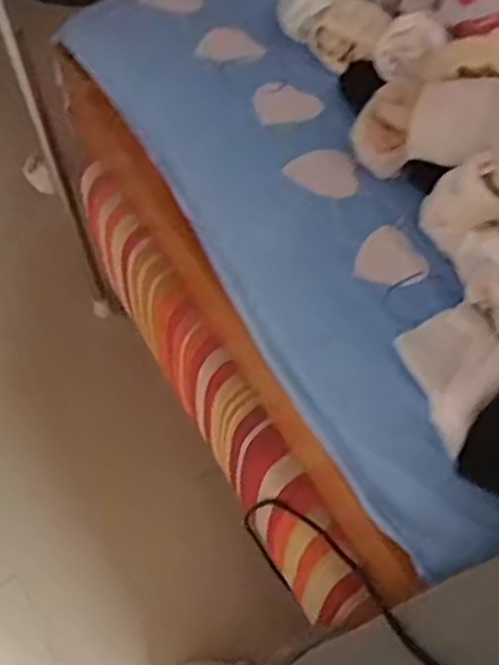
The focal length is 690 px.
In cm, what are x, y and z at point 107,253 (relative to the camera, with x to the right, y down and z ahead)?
(-16.8, -9.3, 82.9)

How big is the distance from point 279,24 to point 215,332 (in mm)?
307

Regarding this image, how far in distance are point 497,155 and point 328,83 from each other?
0.204m

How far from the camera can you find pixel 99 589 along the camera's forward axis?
44.57 inches

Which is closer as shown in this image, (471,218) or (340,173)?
(471,218)

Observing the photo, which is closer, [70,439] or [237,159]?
[237,159]

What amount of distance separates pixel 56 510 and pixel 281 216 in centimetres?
85.1

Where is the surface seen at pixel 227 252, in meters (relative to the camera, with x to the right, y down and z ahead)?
(-0.018, -0.065, 0.573)

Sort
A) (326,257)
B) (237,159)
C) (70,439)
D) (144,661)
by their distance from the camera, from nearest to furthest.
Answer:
1. (326,257)
2. (237,159)
3. (144,661)
4. (70,439)

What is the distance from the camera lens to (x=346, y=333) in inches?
20.61

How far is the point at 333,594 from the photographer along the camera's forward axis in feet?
1.909

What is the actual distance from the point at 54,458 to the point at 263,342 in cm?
84.2

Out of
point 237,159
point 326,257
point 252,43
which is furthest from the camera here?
point 252,43

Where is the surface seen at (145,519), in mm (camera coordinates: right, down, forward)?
(-190, 342, 1241)

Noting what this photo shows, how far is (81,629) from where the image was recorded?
106.2cm

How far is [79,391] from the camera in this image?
4.401 ft

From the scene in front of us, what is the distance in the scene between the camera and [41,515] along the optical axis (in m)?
1.203

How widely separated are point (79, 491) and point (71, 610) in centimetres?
22.6

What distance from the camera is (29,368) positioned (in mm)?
1330

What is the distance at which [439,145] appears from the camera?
54.9 cm

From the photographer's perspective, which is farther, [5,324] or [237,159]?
[5,324]

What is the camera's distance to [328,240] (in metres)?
0.561

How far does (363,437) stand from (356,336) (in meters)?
0.078
